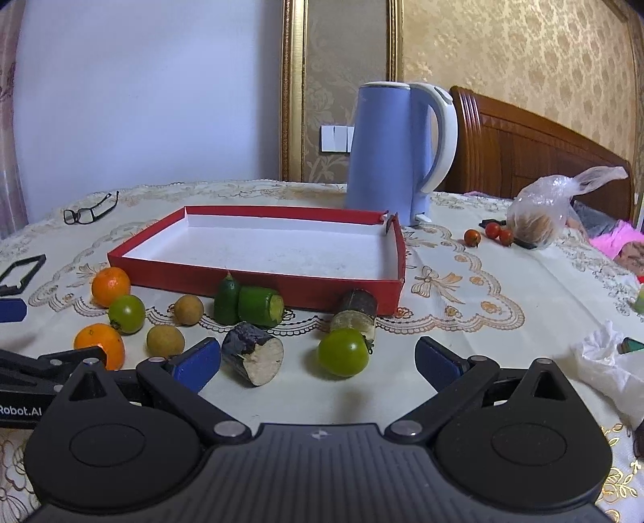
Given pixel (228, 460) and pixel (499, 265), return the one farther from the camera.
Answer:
Pixel (499, 265)
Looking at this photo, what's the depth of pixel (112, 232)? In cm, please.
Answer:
43.9 centimeters
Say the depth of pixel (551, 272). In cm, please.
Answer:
33.6 centimeters
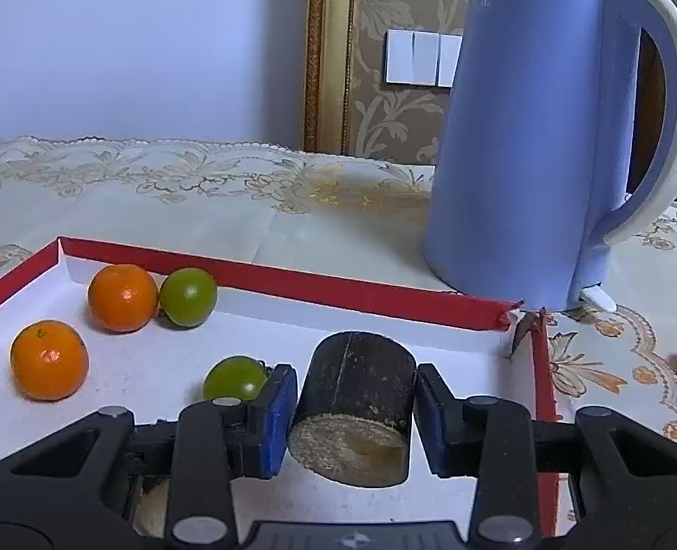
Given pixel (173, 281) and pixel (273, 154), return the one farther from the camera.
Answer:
Pixel (273, 154)
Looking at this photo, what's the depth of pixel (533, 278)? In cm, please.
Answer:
33.3 centimeters
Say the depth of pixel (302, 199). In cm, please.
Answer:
48.8 centimeters
